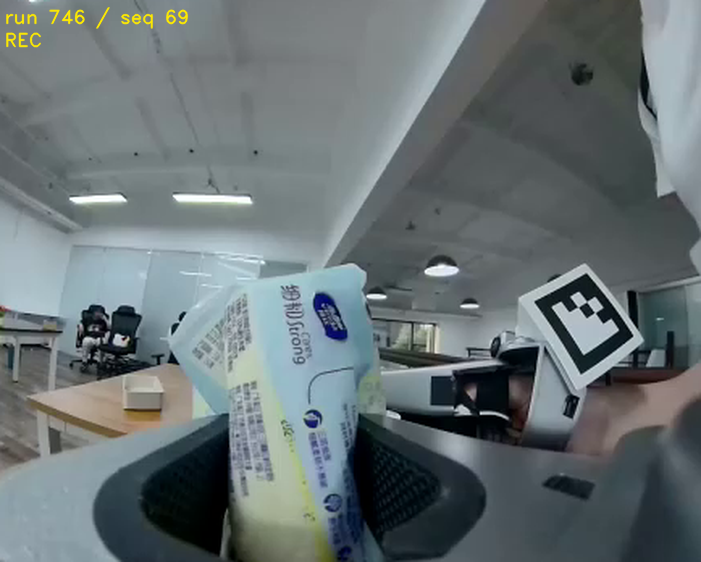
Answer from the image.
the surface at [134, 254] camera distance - 362 cm
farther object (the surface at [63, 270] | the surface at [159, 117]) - the surface at [63, 270]
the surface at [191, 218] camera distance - 413 cm
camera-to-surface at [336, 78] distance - 238 cm
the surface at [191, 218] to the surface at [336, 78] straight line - 366 cm
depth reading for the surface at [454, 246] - 568 cm
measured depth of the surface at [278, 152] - 354 cm
